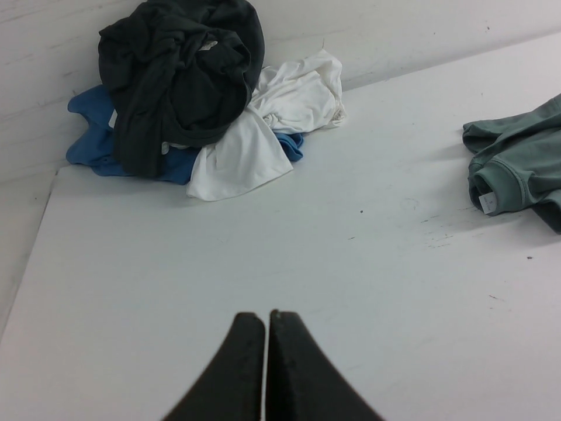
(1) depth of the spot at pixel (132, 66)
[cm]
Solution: 73.9 cm
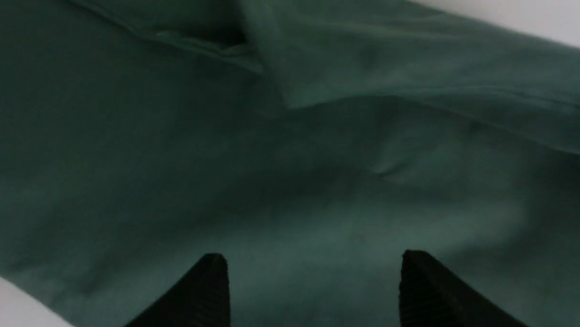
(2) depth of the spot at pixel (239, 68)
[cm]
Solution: 21.8 cm
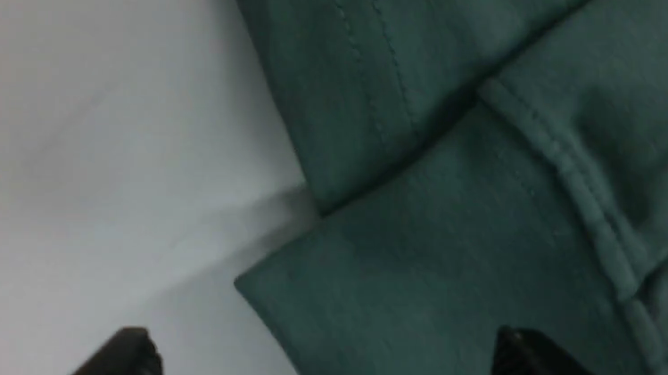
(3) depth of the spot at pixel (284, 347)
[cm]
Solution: 15.1 cm
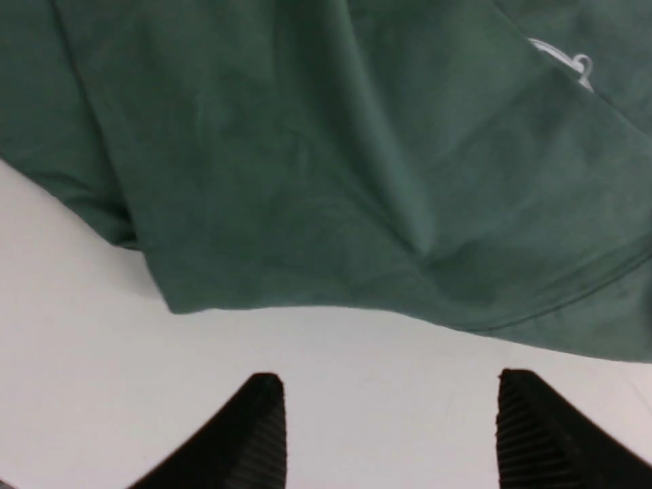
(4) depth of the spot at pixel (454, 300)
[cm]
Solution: 26.6 cm
